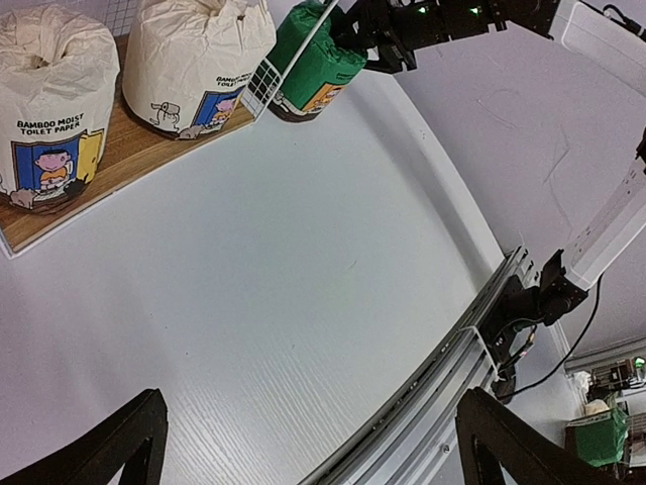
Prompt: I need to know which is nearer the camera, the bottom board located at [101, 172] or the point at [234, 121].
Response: the bottom board located at [101, 172]

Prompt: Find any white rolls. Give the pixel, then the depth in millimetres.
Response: [197, 61], 232 millimetres

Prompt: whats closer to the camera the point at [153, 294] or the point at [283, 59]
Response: the point at [153, 294]

